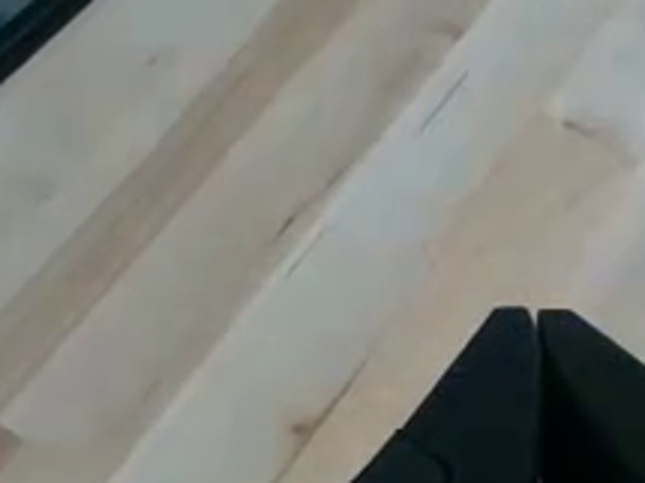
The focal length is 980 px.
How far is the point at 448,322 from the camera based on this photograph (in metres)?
0.332

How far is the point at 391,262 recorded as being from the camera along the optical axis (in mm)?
346

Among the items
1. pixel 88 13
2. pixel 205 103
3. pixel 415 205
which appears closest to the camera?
pixel 415 205

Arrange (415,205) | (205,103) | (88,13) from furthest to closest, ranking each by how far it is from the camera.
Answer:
(88,13) > (205,103) > (415,205)

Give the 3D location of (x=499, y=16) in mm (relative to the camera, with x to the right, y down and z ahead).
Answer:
(74, -94, 400)

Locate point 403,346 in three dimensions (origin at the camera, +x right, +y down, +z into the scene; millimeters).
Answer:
(28, 35, 329)

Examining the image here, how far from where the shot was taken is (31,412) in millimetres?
329

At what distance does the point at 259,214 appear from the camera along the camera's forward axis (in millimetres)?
360

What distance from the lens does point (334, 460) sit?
1.023 feet

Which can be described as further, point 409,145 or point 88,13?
point 88,13

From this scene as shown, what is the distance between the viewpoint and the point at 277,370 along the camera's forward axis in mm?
329

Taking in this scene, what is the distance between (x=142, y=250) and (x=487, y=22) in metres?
0.167

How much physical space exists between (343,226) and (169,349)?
73 millimetres

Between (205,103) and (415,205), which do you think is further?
(205,103)

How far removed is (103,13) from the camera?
415mm

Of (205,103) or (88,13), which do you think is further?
(88,13)

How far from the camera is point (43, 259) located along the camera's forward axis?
0.358m

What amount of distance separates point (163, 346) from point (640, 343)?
0.524 feet

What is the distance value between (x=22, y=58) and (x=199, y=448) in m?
0.181

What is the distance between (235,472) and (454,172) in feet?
0.436

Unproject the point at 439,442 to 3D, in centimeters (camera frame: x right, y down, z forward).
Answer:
(0.9, 1.5, 7.4)

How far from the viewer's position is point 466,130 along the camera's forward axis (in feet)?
1.221

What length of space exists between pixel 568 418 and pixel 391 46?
1.071 feet
